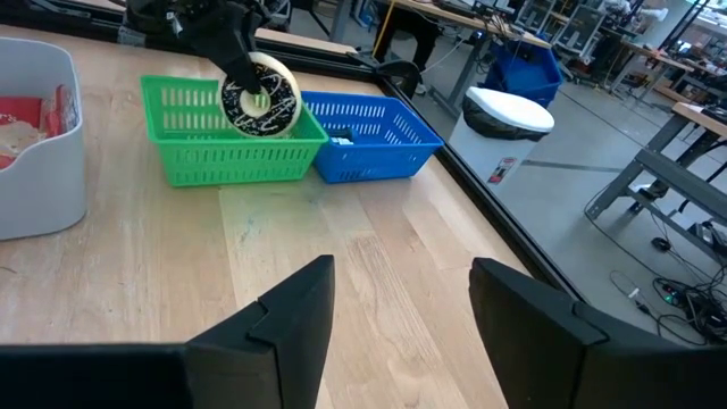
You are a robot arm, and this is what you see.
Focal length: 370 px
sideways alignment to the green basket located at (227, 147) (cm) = 12.9 left
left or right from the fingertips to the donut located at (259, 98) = left
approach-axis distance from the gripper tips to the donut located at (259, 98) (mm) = 277
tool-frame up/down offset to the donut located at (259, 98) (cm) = 2.9 up
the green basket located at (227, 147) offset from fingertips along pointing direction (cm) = 21.4
